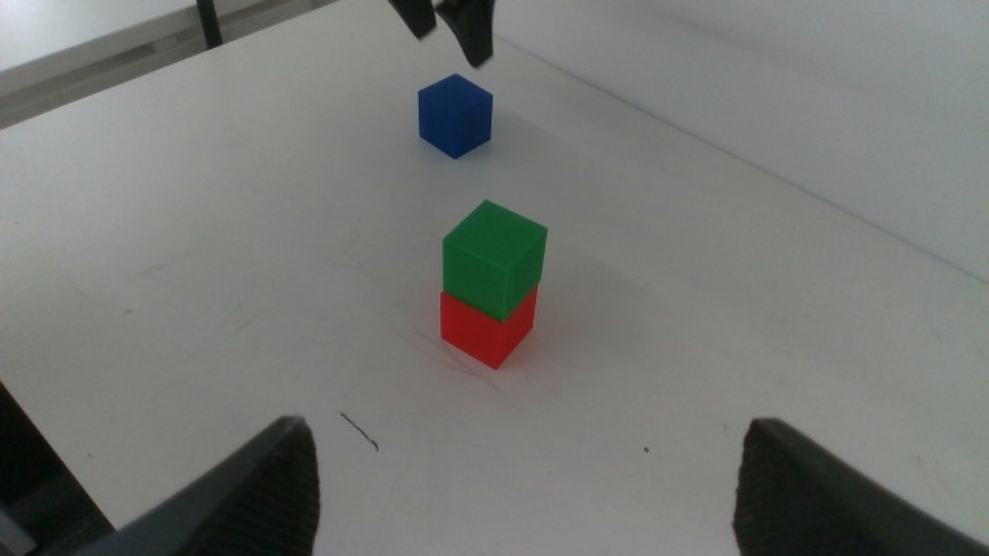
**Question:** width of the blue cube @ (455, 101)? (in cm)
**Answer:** 7.0 cm.

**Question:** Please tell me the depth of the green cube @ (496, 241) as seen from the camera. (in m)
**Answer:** 0.452 m.

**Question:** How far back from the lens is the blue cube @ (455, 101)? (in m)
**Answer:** 0.675 m.

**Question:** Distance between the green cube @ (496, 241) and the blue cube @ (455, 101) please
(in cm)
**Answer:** 26.9 cm.

